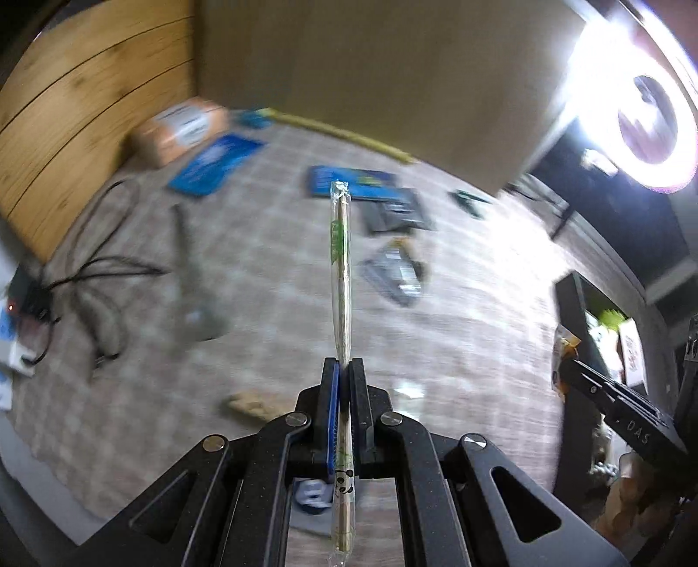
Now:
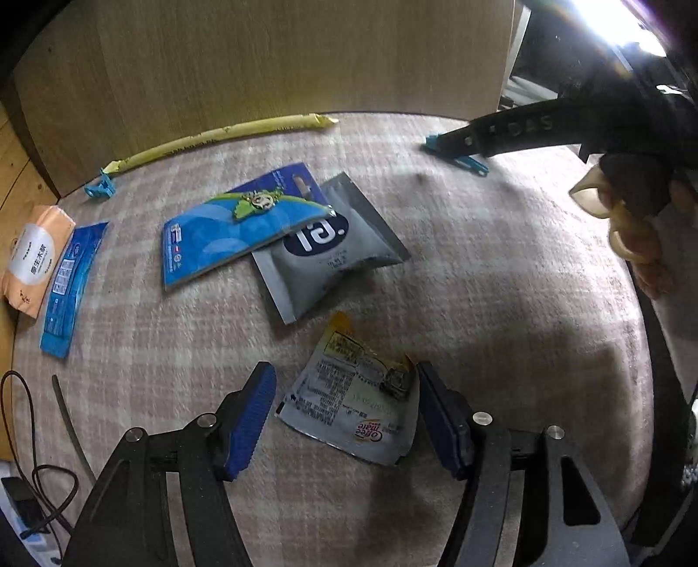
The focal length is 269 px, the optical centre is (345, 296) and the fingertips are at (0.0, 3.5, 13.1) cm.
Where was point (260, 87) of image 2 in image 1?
[384, 124]
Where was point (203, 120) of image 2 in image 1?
[342, 122]
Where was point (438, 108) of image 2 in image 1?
[469, 179]
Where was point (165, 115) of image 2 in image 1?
[322, 105]
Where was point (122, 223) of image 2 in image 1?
[276, 149]
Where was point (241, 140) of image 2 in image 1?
[362, 147]
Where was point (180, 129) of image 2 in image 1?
[326, 118]
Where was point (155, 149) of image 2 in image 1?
[303, 120]
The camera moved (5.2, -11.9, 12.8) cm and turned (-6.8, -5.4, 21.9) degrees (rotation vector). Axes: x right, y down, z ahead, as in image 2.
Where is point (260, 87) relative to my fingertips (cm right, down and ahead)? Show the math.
Match in image 1: (384, 124)
Lens distortion: too large to triangulate
Depth by eye ≈ 16.7 cm
Right of the camera ≈ -7.2 cm
Down from the camera ≈ -17.7 cm
From the fingertips = (right, down, depth) - fingertips = (-7.2, -17.7, 16.7) - (0.0, 3.5, 13.1) = (-7.2, -21.2, 3.6) cm
If I closed now, would that point be between the fingertips? no
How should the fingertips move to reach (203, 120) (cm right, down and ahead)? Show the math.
Match in image 1: (342, 122)
Lens distortion: too large to triangulate
Depth by eye ≈ 18.0 cm
Right of the camera ≈ -13.0 cm
Down from the camera ≈ -16.0 cm
From the fingertips = (right, down, depth) - fingertips = (-13.0, -16.0, 18.0) - (0.0, 3.5, 13.1) = (-13.0, -19.5, 4.9) cm
If I closed now, would that point be between the fingertips? no
